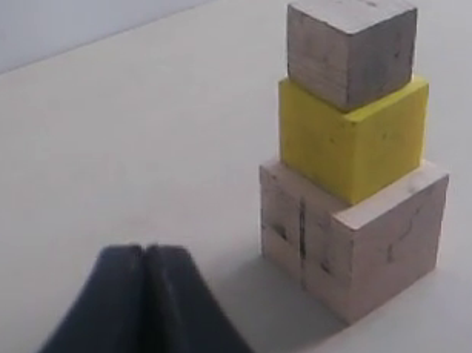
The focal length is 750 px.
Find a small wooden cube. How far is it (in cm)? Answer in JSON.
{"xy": [349, 34], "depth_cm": 38.6}
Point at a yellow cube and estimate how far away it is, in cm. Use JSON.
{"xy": [355, 151], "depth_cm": 41.7}
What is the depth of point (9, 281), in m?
0.522
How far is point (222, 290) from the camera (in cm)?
49.7
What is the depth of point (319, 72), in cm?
41.8
